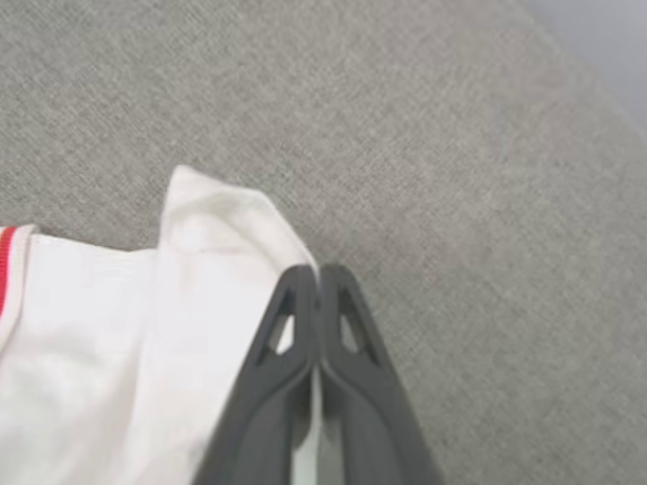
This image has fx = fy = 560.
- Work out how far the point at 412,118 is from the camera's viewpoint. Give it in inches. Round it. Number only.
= 8
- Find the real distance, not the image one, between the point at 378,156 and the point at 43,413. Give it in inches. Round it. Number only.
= 5
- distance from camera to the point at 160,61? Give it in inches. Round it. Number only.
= 7
